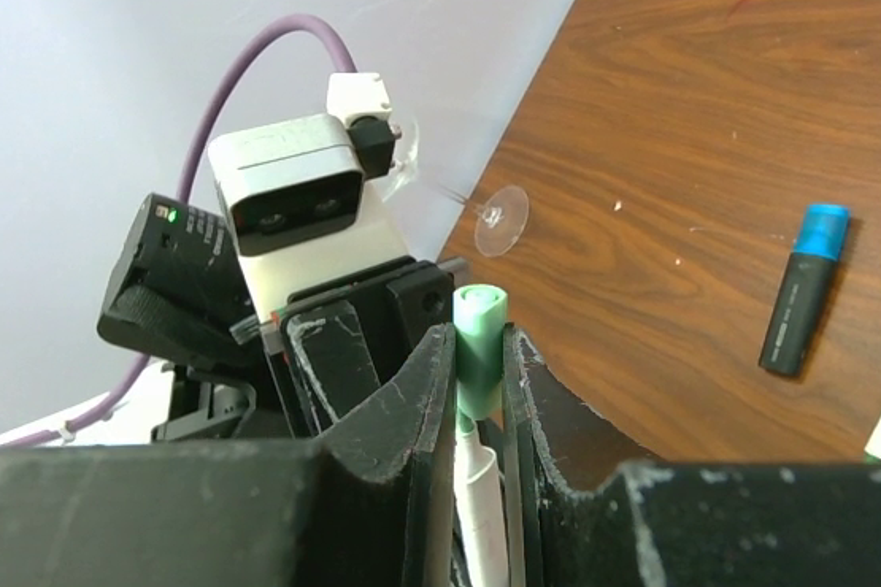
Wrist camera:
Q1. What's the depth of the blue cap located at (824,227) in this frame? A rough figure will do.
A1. Roughly 37 cm.

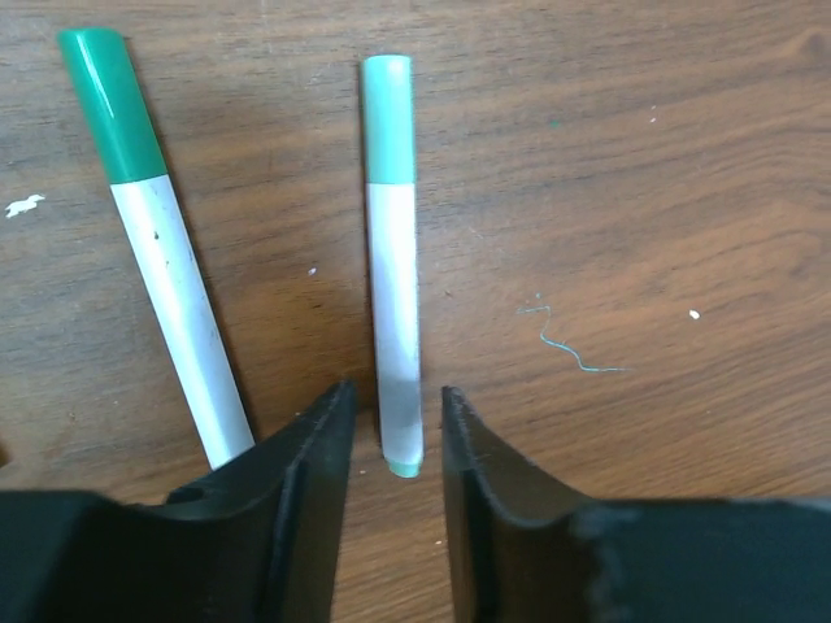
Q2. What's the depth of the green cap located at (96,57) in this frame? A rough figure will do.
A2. Roughly 10 cm.

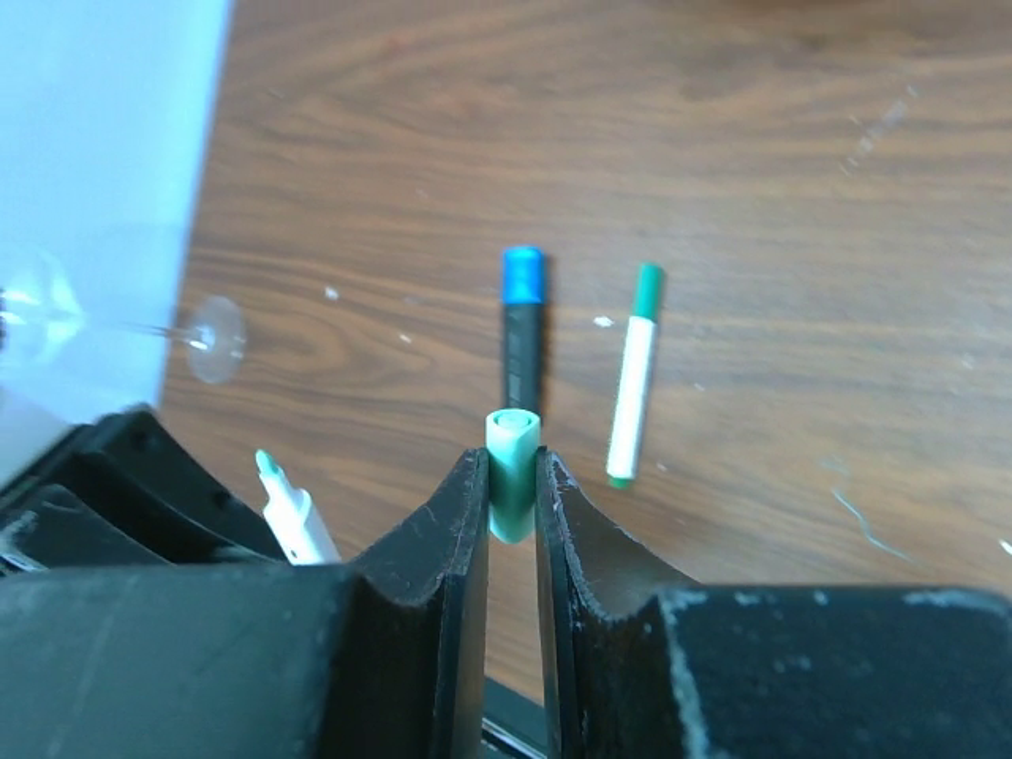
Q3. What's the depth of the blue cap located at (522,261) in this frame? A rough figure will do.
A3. Roughly 37 cm.

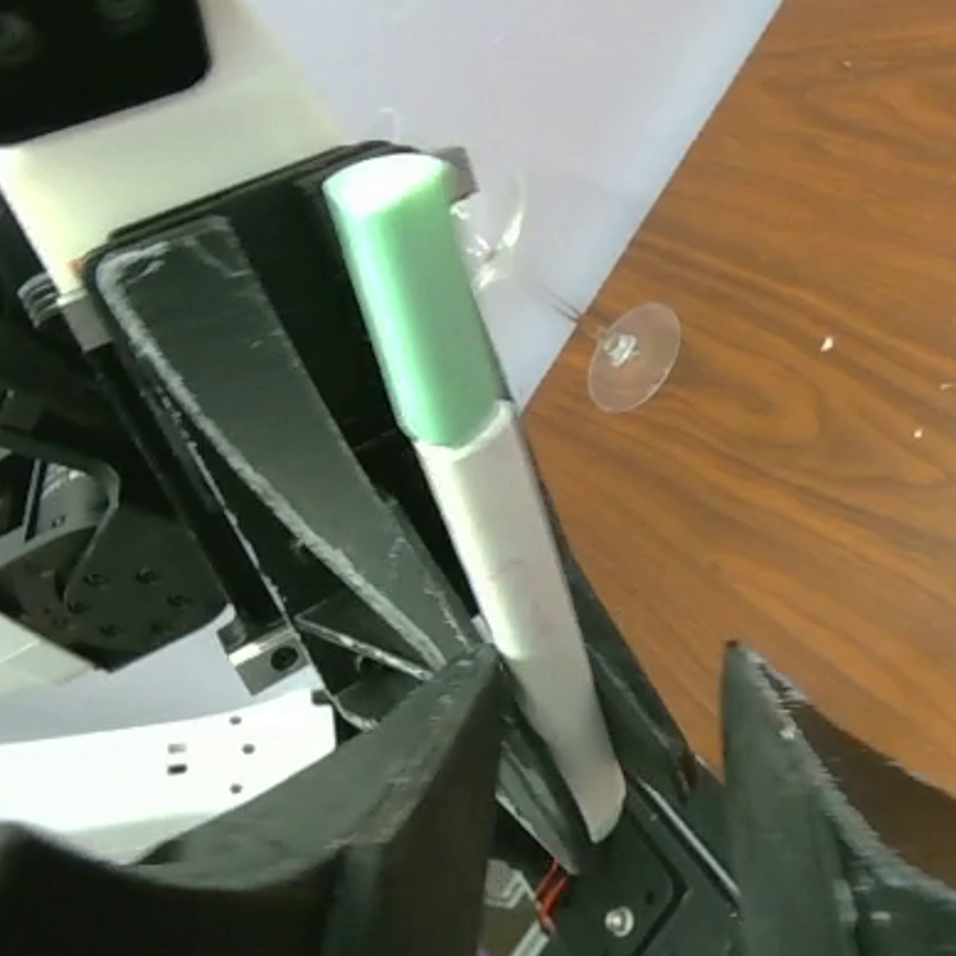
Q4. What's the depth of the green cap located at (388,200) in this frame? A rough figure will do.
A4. Roughly 9 cm.

